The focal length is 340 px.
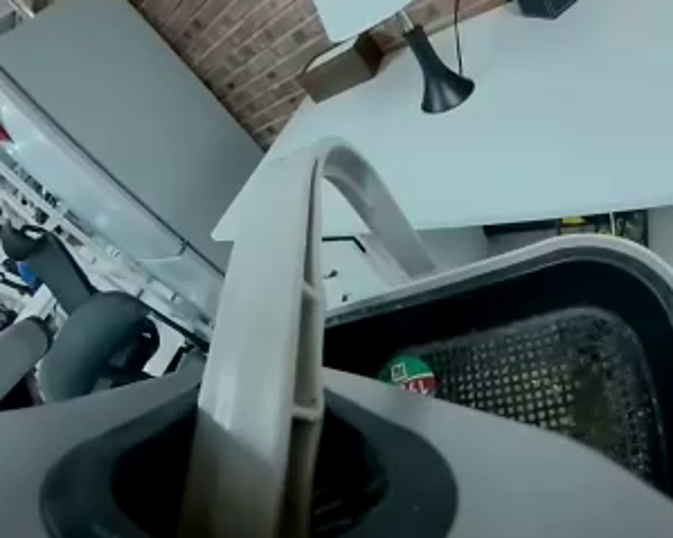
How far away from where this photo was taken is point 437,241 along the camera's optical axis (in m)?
0.846

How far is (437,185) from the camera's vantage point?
44.2cm

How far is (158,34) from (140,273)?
0.982 metres

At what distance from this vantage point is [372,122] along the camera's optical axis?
635 millimetres

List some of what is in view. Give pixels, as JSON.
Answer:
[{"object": "handle", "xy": [286, 338]}, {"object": "bin", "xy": [557, 372]}]

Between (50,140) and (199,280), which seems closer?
(50,140)

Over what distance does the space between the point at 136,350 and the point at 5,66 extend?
1.115m

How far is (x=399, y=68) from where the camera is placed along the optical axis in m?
0.706

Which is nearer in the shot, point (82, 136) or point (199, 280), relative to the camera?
point (82, 136)

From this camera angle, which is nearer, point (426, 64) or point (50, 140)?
point (426, 64)

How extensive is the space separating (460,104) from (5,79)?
1034 mm

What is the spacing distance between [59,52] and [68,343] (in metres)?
0.866

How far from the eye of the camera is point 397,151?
1.758ft

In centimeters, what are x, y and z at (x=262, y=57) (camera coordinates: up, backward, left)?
(65.6, -90.7, 21.2)

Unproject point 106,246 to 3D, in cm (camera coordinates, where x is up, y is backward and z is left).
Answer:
(6.0, -120.1, 93.6)

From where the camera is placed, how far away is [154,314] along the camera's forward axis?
3.233 feet

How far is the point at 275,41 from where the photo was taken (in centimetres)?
84.7

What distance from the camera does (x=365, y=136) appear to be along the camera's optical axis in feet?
2.033
